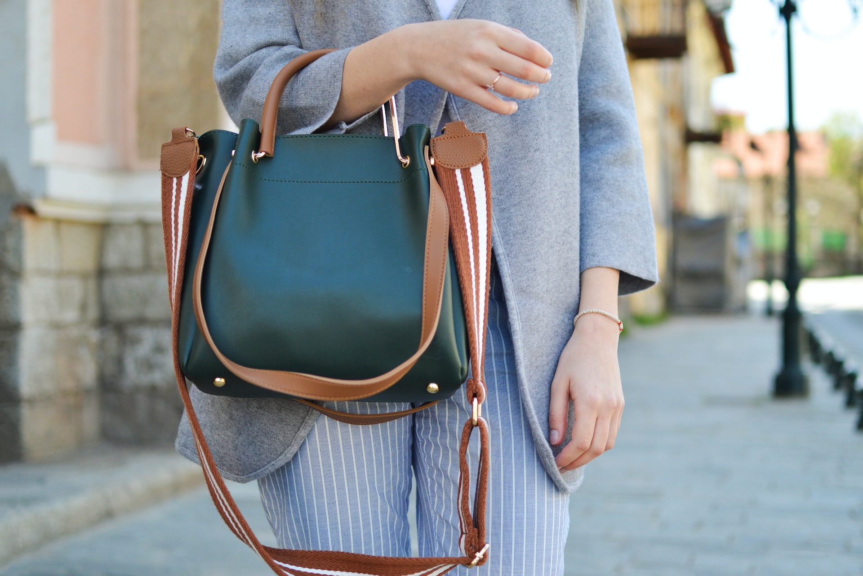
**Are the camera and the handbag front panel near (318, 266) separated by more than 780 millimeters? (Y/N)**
Y

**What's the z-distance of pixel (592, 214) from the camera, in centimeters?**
131.4 centimeters

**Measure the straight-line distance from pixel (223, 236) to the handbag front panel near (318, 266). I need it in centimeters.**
9.6 centimeters

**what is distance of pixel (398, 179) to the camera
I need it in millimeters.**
1168 millimeters

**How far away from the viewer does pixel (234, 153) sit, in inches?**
46.3 inches

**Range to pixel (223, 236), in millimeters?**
1149 millimeters

